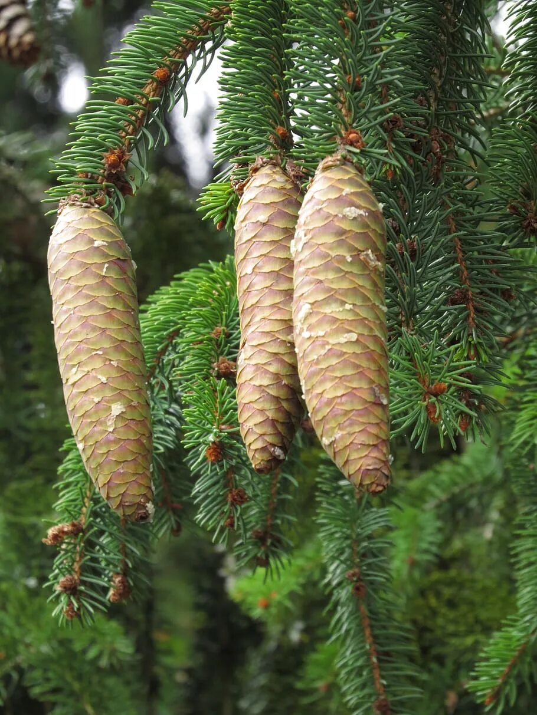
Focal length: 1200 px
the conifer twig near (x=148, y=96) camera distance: 44 cm
